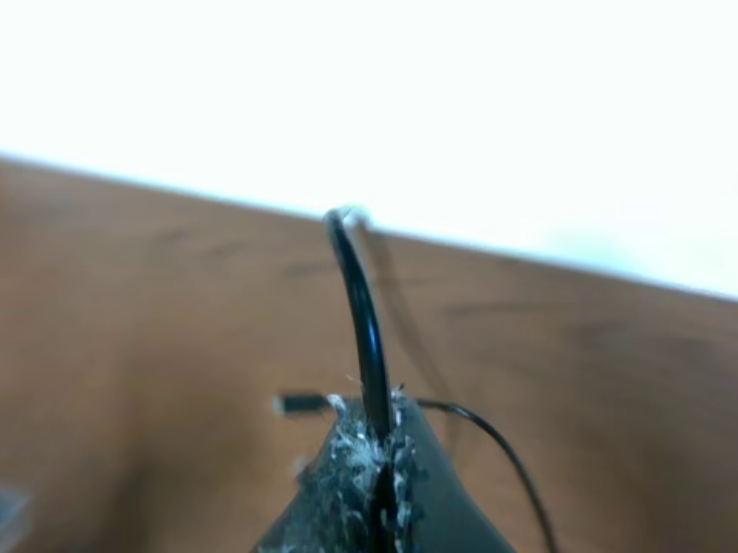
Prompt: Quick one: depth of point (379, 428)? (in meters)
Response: Depth: 0.082 m.

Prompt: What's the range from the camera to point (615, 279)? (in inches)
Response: Its depth is about 21.0 in.

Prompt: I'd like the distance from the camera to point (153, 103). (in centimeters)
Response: Point (153, 103) sits about 64.4 cm away.

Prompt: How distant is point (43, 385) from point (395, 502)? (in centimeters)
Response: They're about 58.1 cm apart.

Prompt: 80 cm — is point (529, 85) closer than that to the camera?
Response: yep

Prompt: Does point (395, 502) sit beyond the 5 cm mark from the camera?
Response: yep

